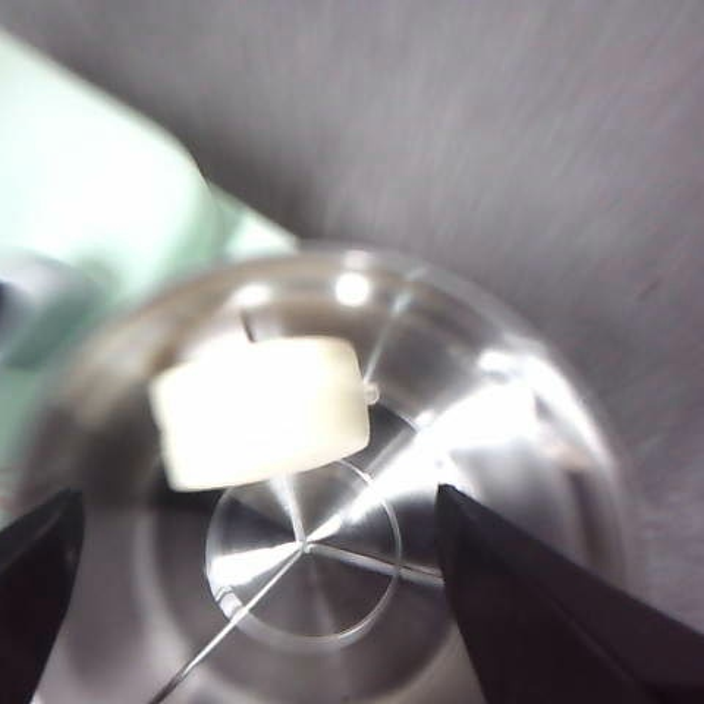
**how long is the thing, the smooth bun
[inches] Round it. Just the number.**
2

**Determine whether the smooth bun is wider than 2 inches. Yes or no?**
No.

